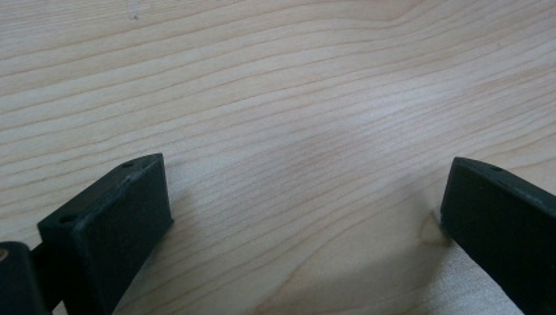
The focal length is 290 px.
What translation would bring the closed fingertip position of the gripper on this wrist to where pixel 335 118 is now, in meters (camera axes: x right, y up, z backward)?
(0.013, 0.023, -0.001)

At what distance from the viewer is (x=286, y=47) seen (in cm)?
12.9

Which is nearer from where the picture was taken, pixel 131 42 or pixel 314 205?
pixel 314 205

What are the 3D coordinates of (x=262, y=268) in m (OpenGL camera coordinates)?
(-0.005, -0.035, -0.091)

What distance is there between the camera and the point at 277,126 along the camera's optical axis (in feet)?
0.37

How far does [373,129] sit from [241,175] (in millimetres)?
54

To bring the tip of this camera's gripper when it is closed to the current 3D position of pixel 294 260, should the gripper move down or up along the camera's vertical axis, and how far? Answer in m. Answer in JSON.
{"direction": "down", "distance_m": 0.026}

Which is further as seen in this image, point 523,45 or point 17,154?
point 523,45

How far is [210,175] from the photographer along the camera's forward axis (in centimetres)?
10.4

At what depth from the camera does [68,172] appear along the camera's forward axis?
10.3 centimetres

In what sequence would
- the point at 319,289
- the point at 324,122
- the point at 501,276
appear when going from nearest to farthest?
the point at 501,276 < the point at 319,289 < the point at 324,122

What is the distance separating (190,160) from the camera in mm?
106

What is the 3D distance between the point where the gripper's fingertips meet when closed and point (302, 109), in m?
0.03

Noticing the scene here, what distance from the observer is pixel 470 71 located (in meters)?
0.12

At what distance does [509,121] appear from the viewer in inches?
4.53

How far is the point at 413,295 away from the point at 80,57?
0.529 feet

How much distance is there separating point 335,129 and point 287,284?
0.06m

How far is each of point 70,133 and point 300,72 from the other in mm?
96

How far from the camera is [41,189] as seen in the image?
0.10m

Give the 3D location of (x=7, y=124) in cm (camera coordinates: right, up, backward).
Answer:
(-10.7, 1.3, -11.1)

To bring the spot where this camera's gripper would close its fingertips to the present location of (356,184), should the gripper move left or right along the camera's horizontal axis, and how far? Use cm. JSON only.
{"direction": "right", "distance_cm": 1.9}

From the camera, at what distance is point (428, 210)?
0.10 meters

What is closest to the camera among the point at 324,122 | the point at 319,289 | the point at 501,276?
the point at 501,276

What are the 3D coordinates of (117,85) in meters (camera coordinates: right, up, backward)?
(-0.068, 0.030, -0.119)

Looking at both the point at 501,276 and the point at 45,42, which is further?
the point at 45,42

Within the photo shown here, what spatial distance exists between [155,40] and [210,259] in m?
0.10

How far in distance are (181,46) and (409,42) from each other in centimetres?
10.5
